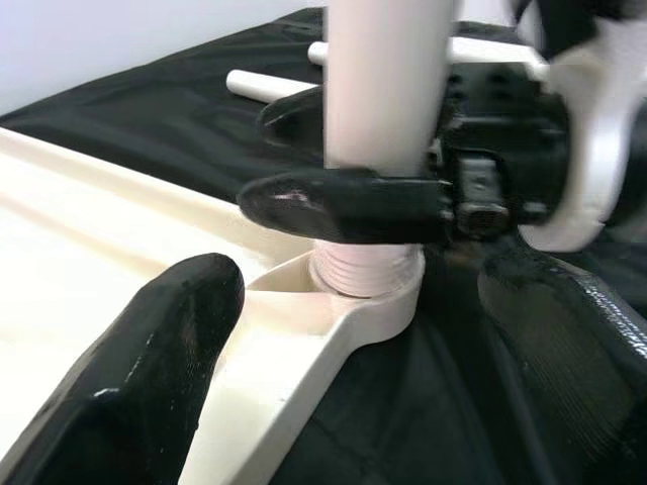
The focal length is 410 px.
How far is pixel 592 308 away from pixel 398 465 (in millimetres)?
112

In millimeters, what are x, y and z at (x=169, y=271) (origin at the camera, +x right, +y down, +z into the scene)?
(-32, 6, 82)

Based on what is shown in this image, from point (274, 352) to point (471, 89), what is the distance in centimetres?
12.3

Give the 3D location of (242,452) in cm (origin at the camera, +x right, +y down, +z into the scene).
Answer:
(-2.8, 7.1, 13.7)

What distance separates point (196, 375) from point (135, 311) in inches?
0.65

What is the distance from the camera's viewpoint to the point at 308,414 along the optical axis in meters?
0.16

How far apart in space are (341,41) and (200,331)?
0.08 meters

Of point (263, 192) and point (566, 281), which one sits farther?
point (263, 192)

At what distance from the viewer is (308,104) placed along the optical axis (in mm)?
177

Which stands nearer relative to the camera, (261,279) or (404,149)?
(404,149)

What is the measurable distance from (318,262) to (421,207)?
6.7cm

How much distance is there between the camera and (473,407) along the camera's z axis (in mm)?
164

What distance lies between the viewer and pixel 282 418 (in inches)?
5.88

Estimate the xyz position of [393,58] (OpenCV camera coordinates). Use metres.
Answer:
(0.018, -0.047, 0.103)

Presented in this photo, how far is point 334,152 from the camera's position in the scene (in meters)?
0.13

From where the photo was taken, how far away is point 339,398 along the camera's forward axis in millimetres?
169

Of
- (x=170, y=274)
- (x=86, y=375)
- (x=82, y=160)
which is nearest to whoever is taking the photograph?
(x=86, y=375)

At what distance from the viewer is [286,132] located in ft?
0.61

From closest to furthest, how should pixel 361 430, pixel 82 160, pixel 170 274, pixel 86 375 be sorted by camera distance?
pixel 86 375, pixel 170 274, pixel 361 430, pixel 82 160

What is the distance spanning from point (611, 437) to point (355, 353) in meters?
0.13

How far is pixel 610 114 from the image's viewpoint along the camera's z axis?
0.361 ft

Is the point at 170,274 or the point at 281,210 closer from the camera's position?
the point at 170,274

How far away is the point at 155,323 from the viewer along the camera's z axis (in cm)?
6.5
